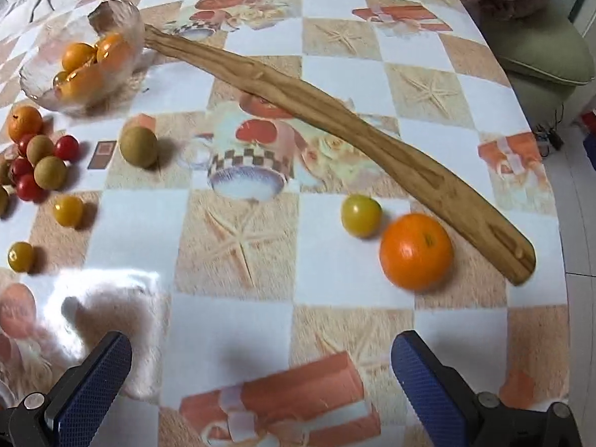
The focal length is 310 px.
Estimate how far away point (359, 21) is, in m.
0.220
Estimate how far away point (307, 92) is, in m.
0.187
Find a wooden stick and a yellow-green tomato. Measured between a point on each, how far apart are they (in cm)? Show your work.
Wooden stick: at (318, 114), depth ≈ 18.0 cm
Yellow-green tomato: at (361, 215), depth ≈ 15.0 cm
Offset in the image plane ≈ 6.9 cm
Depth offset = 18.0 − 15.0 = 3.0 cm
Total distance = √(offset in the image plane² + depth offset²) = √(6.9² + 3.0²) = 7.5 cm
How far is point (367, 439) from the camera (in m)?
0.130
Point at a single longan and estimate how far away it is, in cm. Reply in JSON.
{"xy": [138, 147], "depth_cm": 17.5}
